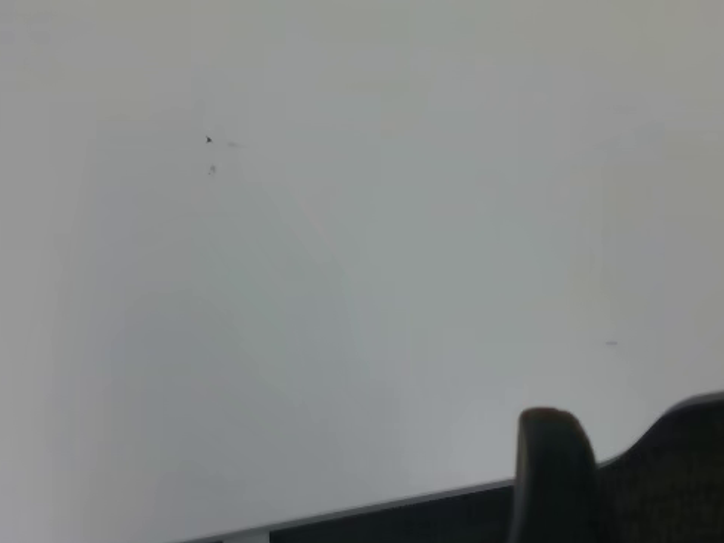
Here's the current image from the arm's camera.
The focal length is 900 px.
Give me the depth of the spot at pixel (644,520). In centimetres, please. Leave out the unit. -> 130.1
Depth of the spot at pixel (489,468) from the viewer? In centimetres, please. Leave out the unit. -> 47.2
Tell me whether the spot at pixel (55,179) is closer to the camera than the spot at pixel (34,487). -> no
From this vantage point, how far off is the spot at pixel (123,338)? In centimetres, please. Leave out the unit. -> 51.1
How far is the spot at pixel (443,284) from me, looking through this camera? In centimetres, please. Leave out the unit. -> 51.8
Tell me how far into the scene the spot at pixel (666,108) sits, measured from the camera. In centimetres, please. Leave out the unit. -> 56.6
